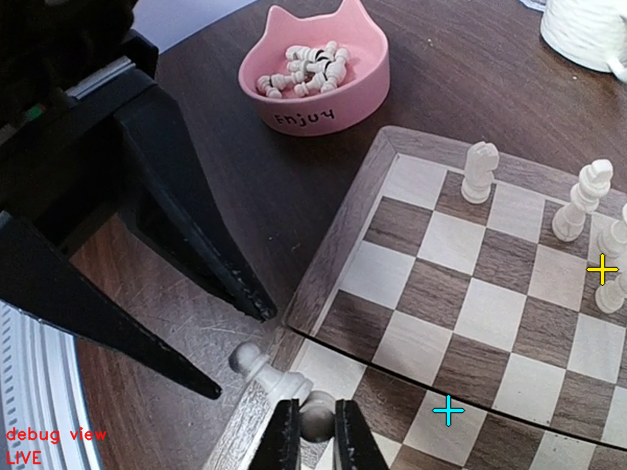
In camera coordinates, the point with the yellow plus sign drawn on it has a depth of 14.4 cm.
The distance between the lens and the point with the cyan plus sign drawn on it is 13.8 cm.
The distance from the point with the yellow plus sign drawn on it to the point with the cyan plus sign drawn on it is 11.0 cm.
